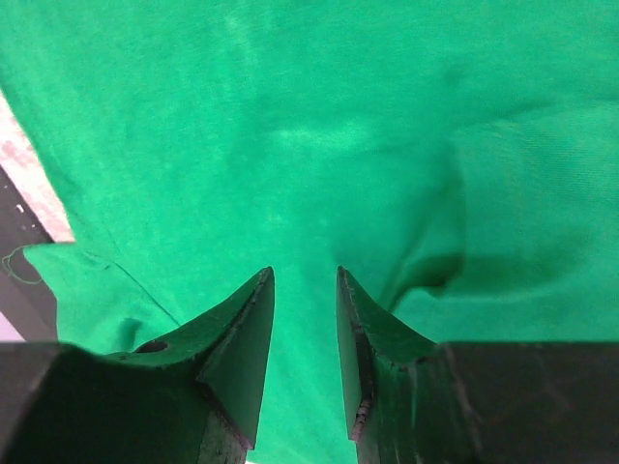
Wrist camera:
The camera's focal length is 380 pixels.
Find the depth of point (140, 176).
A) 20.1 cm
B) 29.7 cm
A
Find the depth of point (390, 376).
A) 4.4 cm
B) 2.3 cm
A
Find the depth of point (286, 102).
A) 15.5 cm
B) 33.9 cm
A
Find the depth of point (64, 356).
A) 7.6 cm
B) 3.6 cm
B
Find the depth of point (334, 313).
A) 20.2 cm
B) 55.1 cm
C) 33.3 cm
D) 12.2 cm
A
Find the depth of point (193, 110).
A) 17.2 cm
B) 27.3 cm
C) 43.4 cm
A
